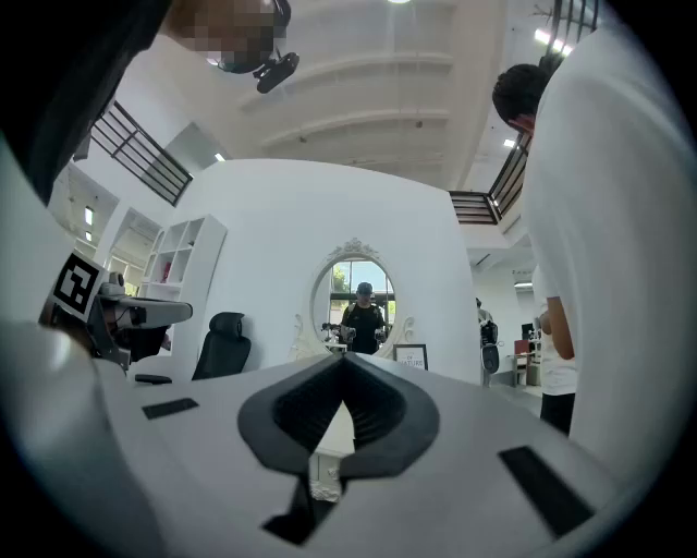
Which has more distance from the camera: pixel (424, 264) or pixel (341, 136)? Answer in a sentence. The more distant is pixel (341, 136).
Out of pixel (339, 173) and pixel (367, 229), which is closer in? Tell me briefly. Going with pixel (367, 229).
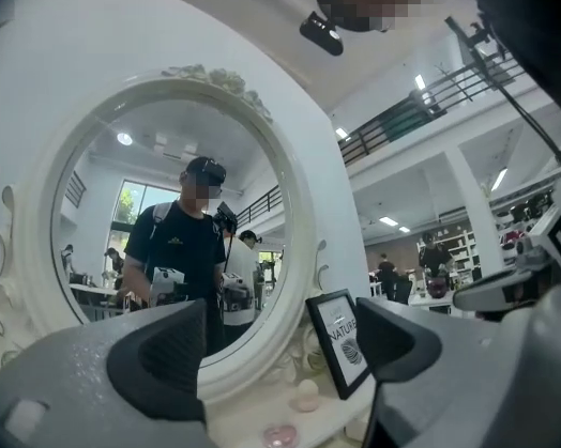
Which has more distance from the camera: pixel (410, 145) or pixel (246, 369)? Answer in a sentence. The more distant is pixel (410, 145).
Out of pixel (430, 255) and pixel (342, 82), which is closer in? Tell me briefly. Going with pixel (430, 255).
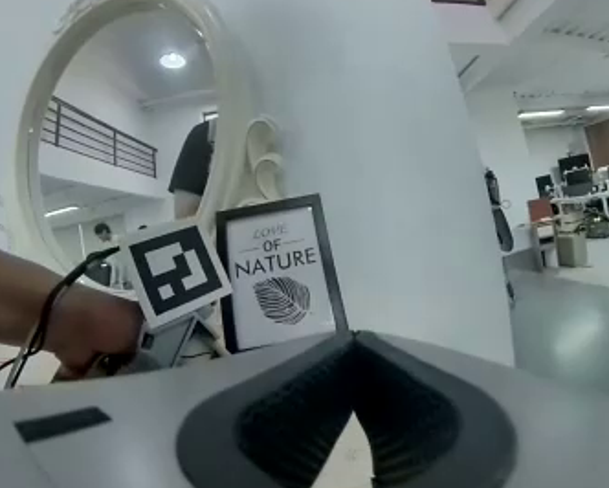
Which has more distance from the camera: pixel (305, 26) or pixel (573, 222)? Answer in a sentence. The more distant is pixel (573, 222).
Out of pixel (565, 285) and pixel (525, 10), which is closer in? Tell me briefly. Going with pixel (525, 10).
